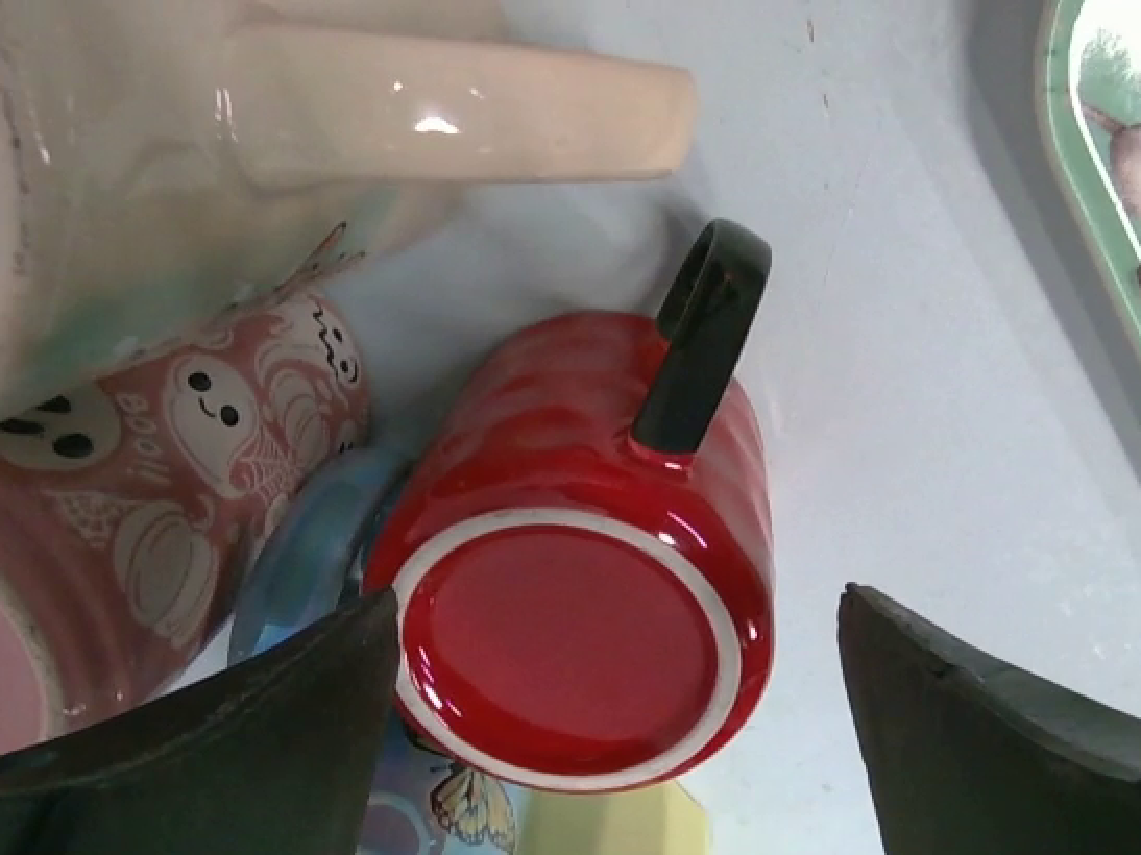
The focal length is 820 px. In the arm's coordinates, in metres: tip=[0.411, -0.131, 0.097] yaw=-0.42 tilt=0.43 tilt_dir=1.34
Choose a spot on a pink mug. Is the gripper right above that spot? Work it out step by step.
Pink mug: at (117, 505)
Going straight down, the gripper lands at: (618, 602)
Gap right in the picture ≈ -0.080 m
Gap up in the picture ≈ 0.025 m
Picture right, in the arm's axes = (cos(yaw), sin(yaw)) = (cos(-0.42), sin(-0.42)) = (0.913, -0.408)
Picture up, in the arm's axes = (-sin(yaw), cos(yaw)) = (0.408, 0.913)
Move = gap right × picture right + gap up × picture up = -0.080 × (0.913, -0.408) + 0.025 × (0.408, 0.913) = (-0.063, 0.055) m
Goal = tip + move = (0.411, -0.131) + (-0.063, 0.055) = (0.348, -0.076) m
Distance to move = √((-0.063)² + 0.055²) = 0.084 m
Lined up (within 0.02 m)? 0.084 ≥ 0.02, so no
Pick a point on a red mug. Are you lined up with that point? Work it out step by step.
Red mug: at (572, 551)
Going straight down, the gripper lands at: (618, 602)
Gap right in the picture ≈ -0.008 m
Gap up in the picture ≈ 0.011 m
Picture right, in the arm's axes = (cos(yaw), sin(yaw)) = (cos(-0.42), sin(-0.42)) = (0.913, -0.408)
Picture up, in the arm's axes = (-sin(yaw), cos(yaw)) = (0.408, 0.913)
Move = gap right × picture right + gap up × picture up = -0.008 × (0.913, -0.408) + 0.011 × (0.408, 0.913) = (-0.003, 0.013) m
Goal = tip + move = (0.411, -0.131) + (-0.003, 0.013) = (0.408, -0.118) m
Distance to move = √((-0.003)² + 0.013²) = 0.013 m
Lined up (within 0.02 m)? 0.013 < 0.02, so yes
